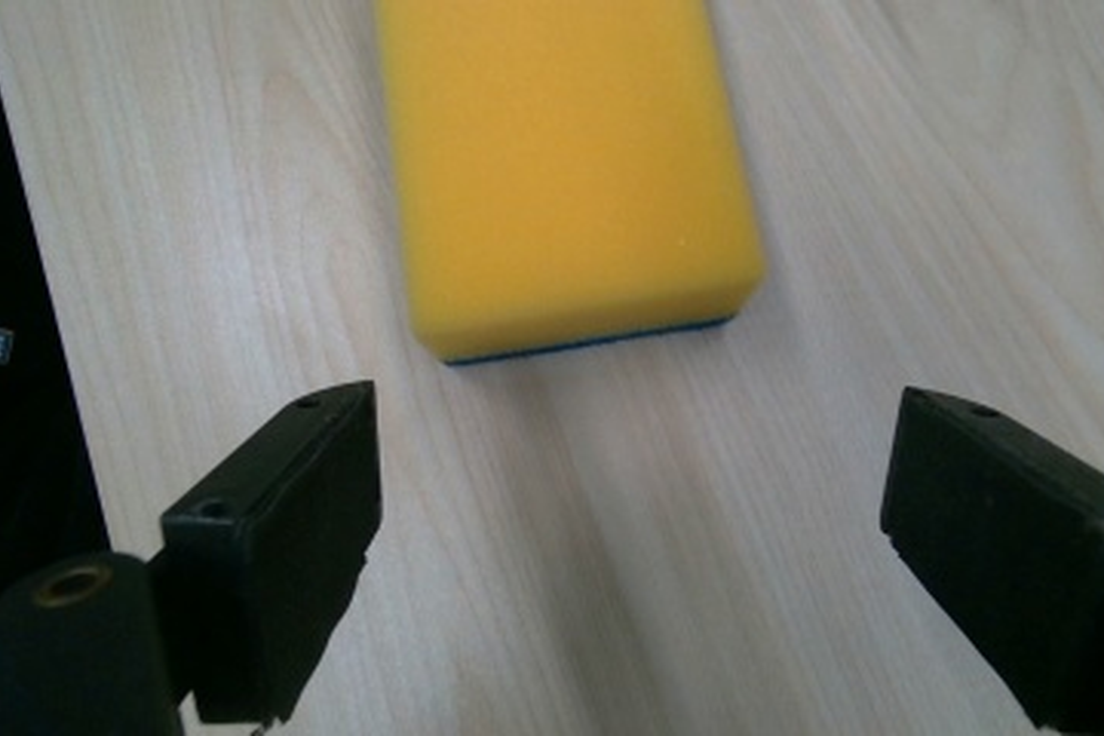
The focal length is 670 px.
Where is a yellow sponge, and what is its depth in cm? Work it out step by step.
Position in the image: (578, 225)
Edges: (395, 184), (733, 143)
Size in the image = √((733 − 395)² + (184 − 143)²) = 340 px
Physical size ≈ 6.8 cm
Depth = focal length × physical size / size in the image = 670 × 6.8 / 340 = 13.4 cm
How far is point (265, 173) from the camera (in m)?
0.170
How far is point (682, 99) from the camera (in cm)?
13.3
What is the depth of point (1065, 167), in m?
0.166
